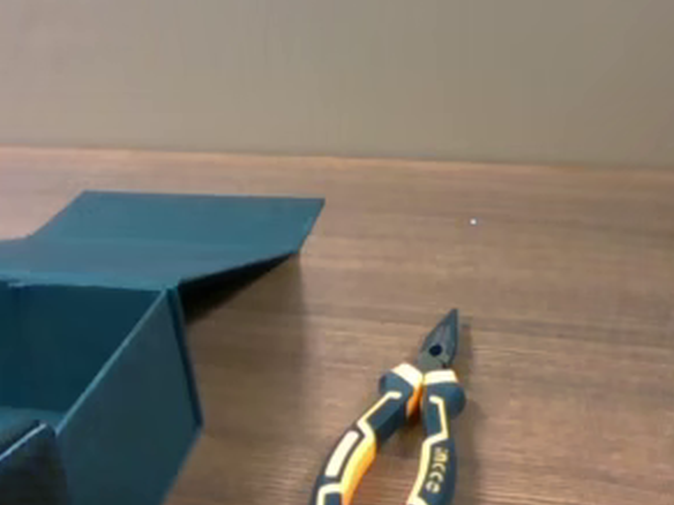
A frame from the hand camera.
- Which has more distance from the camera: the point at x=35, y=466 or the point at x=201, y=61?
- the point at x=201, y=61
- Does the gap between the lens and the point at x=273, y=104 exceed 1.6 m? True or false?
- false
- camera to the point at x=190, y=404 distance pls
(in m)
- 0.374 m
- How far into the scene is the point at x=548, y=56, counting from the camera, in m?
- 0.567 m
